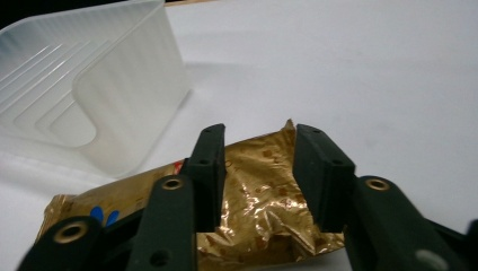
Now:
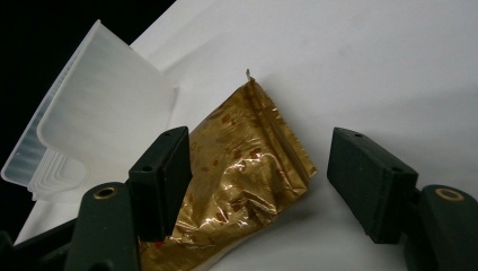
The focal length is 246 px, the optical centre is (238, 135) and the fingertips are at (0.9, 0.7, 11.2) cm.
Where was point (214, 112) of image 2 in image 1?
[252, 141]
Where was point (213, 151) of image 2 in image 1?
[254, 179]
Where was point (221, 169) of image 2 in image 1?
[265, 199]
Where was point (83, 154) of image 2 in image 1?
[100, 119]
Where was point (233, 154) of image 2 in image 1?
[278, 190]
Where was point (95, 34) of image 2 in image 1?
[159, 9]
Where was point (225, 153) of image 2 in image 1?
[269, 185]
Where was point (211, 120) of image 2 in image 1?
[249, 147]
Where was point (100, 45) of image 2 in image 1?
[159, 21]
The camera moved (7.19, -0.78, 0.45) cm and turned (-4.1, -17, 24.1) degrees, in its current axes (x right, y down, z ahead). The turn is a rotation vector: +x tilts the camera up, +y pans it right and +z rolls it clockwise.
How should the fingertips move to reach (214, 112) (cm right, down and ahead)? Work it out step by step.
In image 1: (252, 141)
Lens distortion: small
With the camera's turn undone = (252, 141) rotated by (4.1, 17, -24.1) degrees = (324, 101)
Parallax in x = 324 − 214 = 110 px
Pixels from centre = 324 − 238 = 86 px
Depth = (focal length × move right − pixels from centre × move ahead) / parallax = (246 × 7.19 − 86 × 0.45) / 110 = (1768.74 − 38.7) / 110 = 1730.04 / 110 = 15.7 cm
Right of the camera = (x − centre x) × depth / focal length = (214 − 238) × 15.7 / 246 = -1.5 cm
Down from the camera = (y − centre y) × depth / focal length = (112 − 135) × 15.7 / 246 = -1.5 cm
From the fingertips = (right, down, depth) − fingertips = (-1.5, -1.5, 15.7) − (0.9, 0.7, 11.2) = (-2.4, -2.2, 4.5) cm
If I closed now, would that point be between the fingertips? no
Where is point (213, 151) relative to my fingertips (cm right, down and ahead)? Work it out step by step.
In image 1: (254, 179)
Lens distortion: small
With the camera's turn undone = (254, 179) rotated by (4.1, 17, -24.1) degrees = (343, 137)
Parallax in x = 343 − 213 = 130 px
Pixels from centre = 343 − 238 = 105 px
Depth = (focal length × move right − pixels from centre × move ahead) / parallax = (246 × 7.19 − 105 × 0.45) / 130 = (1768.74 − 47.25) / 130 = 1721.49 / 130 = 13.2 cm
Right of the camera = (x − centre x) × depth / focal length = (213 − 238) × 13.2 / 246 = -1.3 cm
Down from the camera = (y − centre y) × depth / focal length = (151 − 135) × 13.2 / 246 = 0.9 cm
From the fingertips = (right, down, depth) − fingertips = (-1.3, 0.9, 13.2) − (0.9, 0.7, 11.2) = (-2.2, 0.2, 2.0) cm
If I closed now, would that point be between the fingertips? no
